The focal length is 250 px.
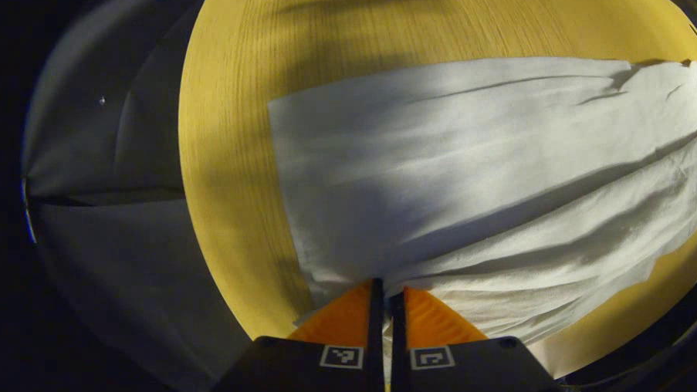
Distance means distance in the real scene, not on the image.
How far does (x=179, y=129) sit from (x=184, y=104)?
0.076ft

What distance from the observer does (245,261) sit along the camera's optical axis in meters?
0.160

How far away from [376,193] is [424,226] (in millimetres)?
34

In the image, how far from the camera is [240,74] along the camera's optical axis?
14.4 cm

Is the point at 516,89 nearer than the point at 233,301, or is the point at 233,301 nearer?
the point at 516,89

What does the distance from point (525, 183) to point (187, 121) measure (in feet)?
0.805

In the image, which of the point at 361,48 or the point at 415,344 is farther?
the point at 361,48

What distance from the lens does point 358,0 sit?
0.385 ft

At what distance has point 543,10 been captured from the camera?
84 millimetres

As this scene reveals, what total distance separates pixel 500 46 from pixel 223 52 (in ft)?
0.652

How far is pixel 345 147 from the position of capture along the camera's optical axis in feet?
0.432

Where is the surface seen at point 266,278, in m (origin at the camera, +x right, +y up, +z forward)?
(-0.059, -0.065, 0.158)

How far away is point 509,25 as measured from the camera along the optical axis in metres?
0.097

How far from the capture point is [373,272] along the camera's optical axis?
0.140 metres

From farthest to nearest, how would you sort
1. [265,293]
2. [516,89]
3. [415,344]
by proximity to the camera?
[265,293]
[516,89]
[415,344]

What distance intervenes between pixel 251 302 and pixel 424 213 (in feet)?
0.491

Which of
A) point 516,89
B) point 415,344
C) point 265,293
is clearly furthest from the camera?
point 265,293

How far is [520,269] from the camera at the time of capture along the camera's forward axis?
4.85 inches

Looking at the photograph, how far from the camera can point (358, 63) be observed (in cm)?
12.4

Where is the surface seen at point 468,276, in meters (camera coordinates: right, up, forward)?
(0.069, -0.057, 0.128)

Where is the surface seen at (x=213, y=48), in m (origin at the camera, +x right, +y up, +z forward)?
(-0.118, 0.128, 0.144)

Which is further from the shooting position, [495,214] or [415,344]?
[495,214]

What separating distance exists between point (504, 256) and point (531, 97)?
114 mm
